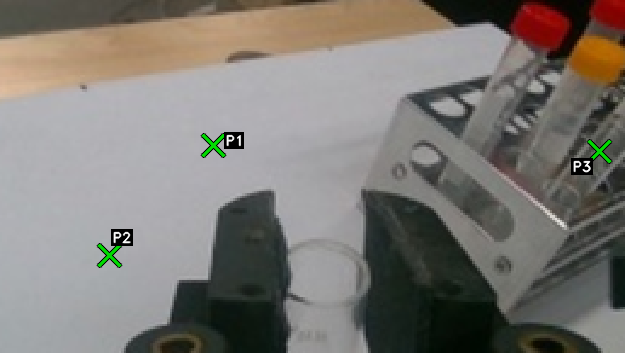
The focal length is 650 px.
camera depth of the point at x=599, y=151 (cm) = 31.0
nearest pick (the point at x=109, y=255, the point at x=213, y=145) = point at x=109, y=255
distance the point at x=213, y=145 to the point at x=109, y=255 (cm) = 11.0
